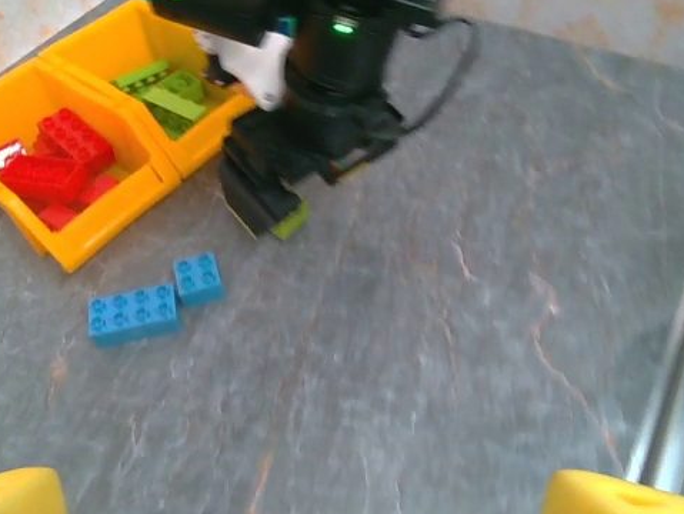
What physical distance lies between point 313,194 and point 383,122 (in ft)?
0.45

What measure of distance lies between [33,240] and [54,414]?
0.479 ft

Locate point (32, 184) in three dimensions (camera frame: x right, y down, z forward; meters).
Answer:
(-0.247, -0.058, 0.431)

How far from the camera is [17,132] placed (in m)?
0.49

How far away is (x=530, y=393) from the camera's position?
37.6 cm

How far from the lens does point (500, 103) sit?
1.841ft

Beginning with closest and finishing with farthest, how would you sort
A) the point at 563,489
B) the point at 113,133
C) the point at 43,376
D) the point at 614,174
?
the point at 563,489
the point at 43,376
the point at 113,133
the point at 614,174

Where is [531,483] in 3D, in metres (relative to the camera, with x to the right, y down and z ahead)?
(0.114, 0.136, 0.340)

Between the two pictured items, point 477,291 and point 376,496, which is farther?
point 477,291

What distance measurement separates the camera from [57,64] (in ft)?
1.57

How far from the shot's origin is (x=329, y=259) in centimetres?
44.5

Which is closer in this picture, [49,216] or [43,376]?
[43,376]

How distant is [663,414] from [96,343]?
15.09 inches

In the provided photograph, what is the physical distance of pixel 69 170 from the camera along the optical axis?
1.479 ft

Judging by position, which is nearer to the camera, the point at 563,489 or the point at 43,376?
the point at 563,489

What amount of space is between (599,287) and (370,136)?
0.21m

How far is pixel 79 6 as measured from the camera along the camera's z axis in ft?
2.32

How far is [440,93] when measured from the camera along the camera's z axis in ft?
1.87

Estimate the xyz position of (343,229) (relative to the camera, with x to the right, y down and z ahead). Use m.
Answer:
(0.001, -0.022, 0.464)

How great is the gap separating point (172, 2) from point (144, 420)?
255mm

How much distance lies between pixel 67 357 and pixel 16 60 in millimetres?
447

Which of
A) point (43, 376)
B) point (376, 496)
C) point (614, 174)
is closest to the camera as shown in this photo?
point (376, 496)

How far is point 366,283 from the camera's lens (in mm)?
431
